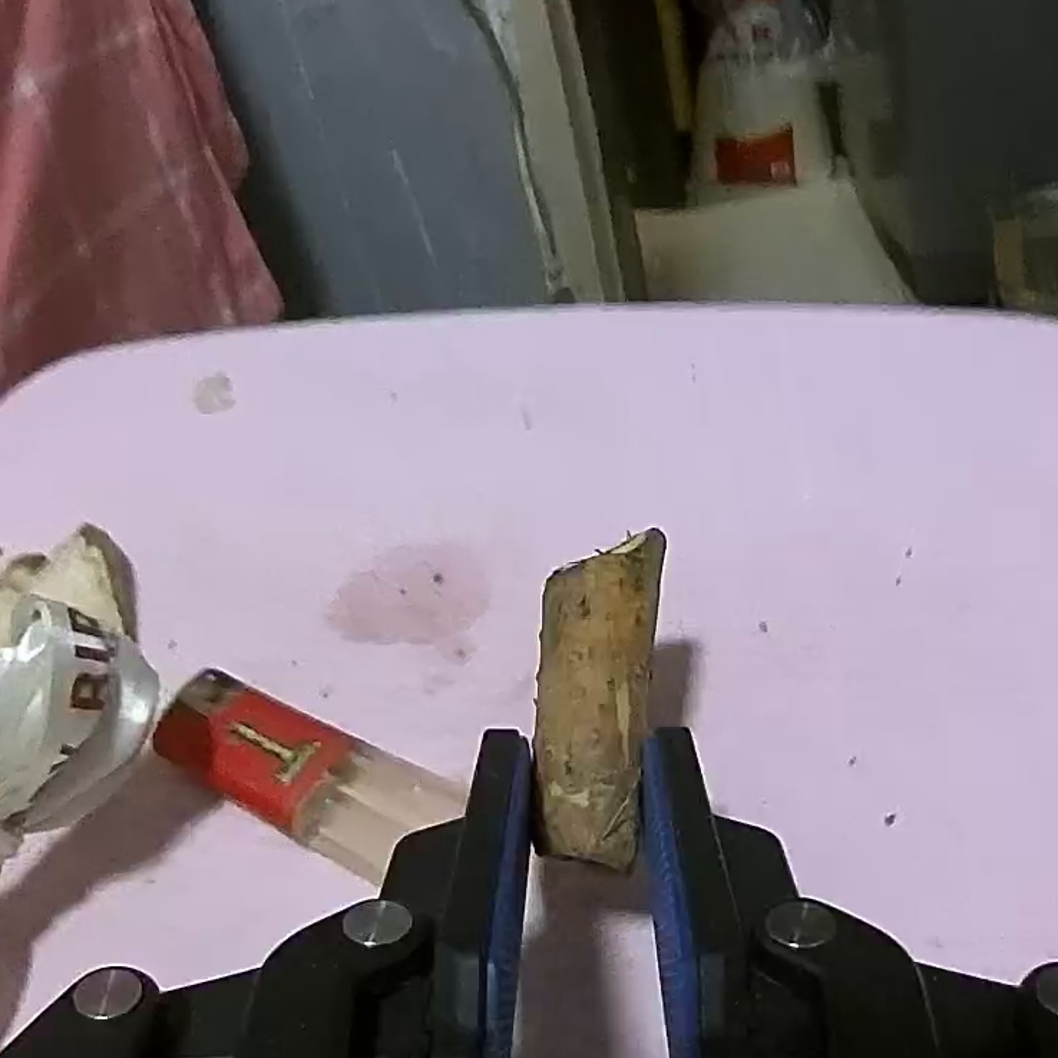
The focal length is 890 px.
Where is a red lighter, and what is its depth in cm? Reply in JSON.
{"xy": [281, 760], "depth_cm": 15.5}
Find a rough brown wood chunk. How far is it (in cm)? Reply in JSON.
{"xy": [599, 688], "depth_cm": 12.6}
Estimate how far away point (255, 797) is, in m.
0.152
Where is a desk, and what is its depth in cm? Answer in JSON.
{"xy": [869, 488], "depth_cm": 19.4}
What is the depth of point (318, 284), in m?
0.757
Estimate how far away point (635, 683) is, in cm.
12.9
